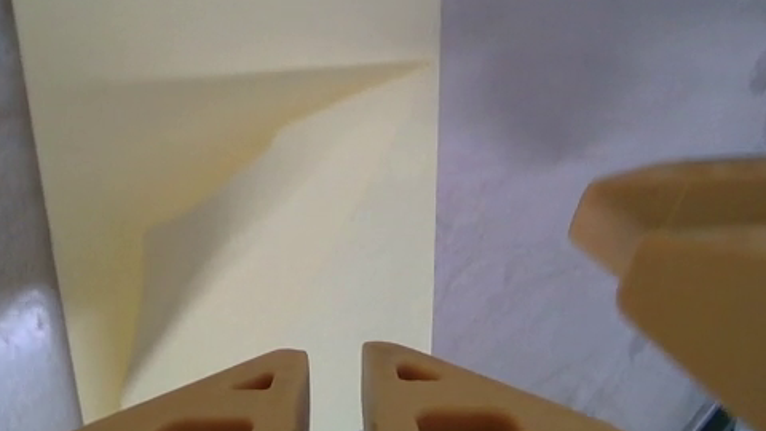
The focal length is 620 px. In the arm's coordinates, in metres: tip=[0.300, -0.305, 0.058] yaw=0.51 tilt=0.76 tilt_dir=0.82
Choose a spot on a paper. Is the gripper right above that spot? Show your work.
Paper: at (222, 5)
Going straight down, the gripper lands at: (191, 279)
Offset right in the picture ~ 0.009 m
Offset up in the picture ~ 0.053 m
Picture right, in the arm's axes = (cos(yaw), sin(yaw)) = (cos(0.51), sin(0.51)) = (0.873, 0.488)
Picture up, in the arm's axes = (-sin(yaw), cos(yaw)) = (-0.488, 0.873)
Move = offset right * picture right + offset up * picture up = 0.009 * (0.873, 0.488) + 0.053 * (-0.488, 0.873) = (-0.018, 0.051) m
New position = tip + move = (0.300, -0.305) + (-0.018, 0.051) = (0.282, -0.254) m
Distance to move = sqrt((-0.018)**2 + 0.051**2) = 0.054 m
Lined up (within 0.02 m)? 0.054 >= 0.02, so no
